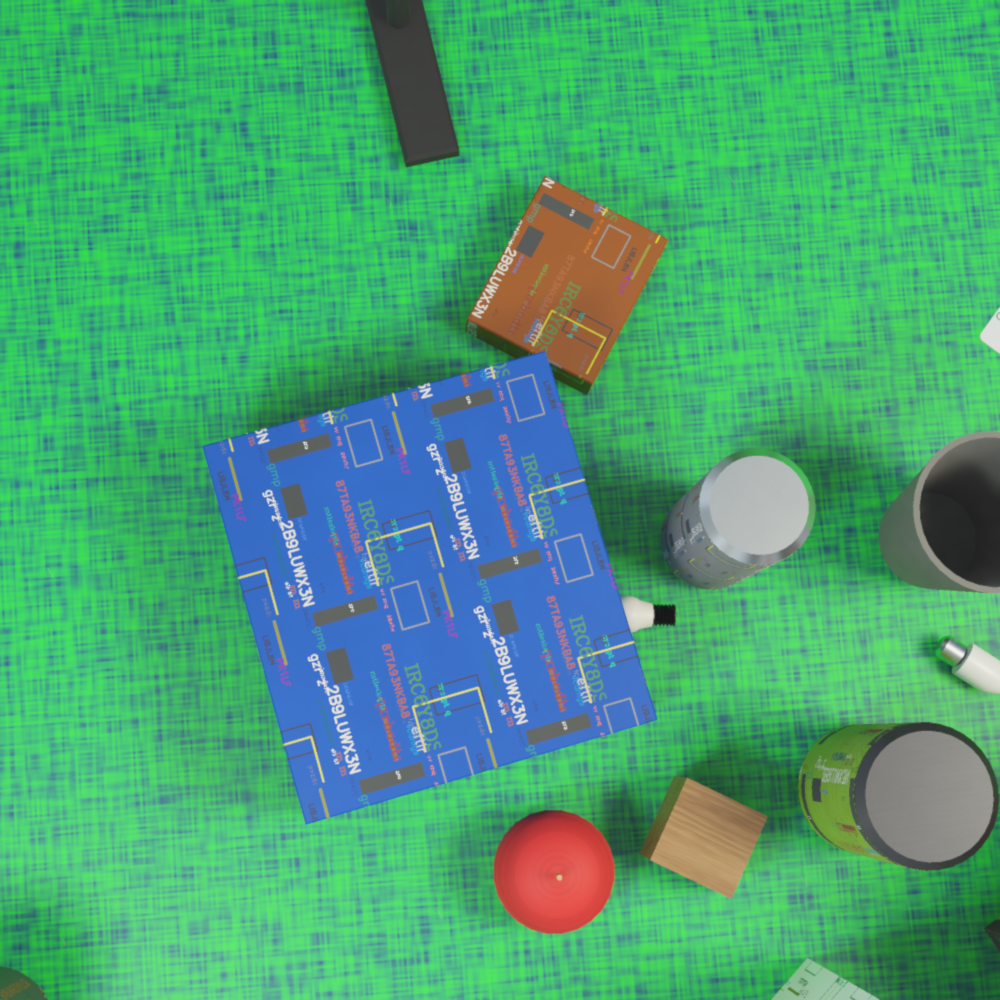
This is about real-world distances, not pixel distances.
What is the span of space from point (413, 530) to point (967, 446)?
270 mm

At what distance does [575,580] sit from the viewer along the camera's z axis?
77.5 cm

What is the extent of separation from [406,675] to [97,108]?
1.194 ft

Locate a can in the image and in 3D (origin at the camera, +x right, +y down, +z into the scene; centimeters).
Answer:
(738, 520), at (10.7, 0.9, 73.3)

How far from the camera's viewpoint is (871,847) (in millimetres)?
739

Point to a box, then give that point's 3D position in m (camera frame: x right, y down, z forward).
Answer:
(427, 586), at (-0.034, 0.041, 0.772)

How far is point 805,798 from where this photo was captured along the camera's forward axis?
82.9cm

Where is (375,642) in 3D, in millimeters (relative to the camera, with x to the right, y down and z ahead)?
(-58, 67, 767)

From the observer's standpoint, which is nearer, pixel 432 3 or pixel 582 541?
pixel 582 541

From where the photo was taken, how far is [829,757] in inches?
31.38

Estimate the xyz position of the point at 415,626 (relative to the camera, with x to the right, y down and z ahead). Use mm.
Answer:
(-40, 60, 769)

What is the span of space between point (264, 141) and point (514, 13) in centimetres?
15.6

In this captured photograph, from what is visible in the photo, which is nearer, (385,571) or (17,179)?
(385,571)

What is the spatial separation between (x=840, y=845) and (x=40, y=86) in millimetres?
582

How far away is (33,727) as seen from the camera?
0.84 m

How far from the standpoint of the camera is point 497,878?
0.80 metres

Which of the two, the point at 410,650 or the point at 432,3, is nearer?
the point at 410,650

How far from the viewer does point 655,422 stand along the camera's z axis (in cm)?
87.5

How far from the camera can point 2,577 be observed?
84.8cm
